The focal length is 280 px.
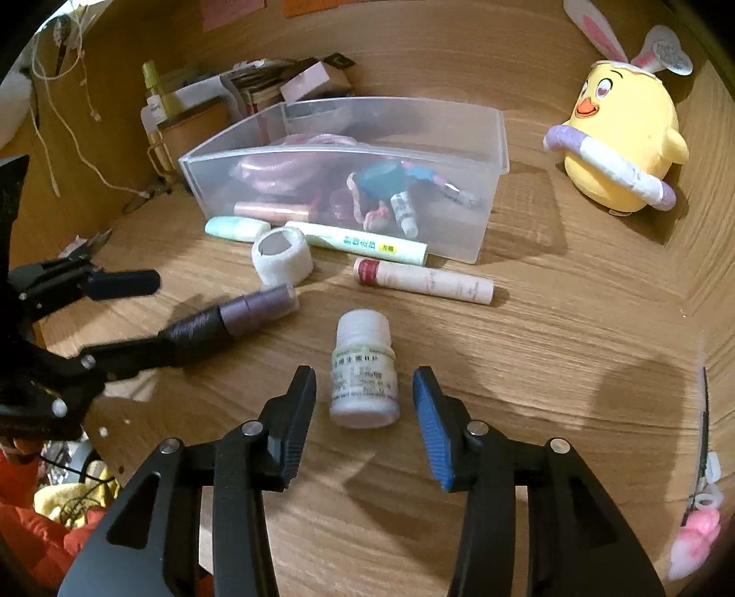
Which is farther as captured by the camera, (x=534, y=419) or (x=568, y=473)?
(x=534, y=419)

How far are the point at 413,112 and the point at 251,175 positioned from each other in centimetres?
17.6

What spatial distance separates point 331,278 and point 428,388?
0.352 ft

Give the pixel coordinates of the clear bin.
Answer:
(460, 239)

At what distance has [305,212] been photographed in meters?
0.204

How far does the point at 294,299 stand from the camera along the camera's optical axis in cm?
16.1

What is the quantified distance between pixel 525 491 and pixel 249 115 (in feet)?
1.516

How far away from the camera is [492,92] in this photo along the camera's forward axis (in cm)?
26.9

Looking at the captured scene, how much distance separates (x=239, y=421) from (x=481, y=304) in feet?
0.497

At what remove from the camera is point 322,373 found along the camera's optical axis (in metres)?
0.143

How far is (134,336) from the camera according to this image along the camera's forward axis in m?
0.172

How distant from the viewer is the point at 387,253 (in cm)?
17.9

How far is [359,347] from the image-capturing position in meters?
0.115

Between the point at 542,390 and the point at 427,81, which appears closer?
the point at 542,390

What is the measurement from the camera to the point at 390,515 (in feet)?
0.315

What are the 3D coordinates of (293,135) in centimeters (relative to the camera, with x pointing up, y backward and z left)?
(18.0, -25.8, 7.3)

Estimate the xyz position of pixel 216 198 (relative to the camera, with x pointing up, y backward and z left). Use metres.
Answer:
(0.097, -0.223, 0.134)

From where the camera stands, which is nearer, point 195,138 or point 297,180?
point 297,180
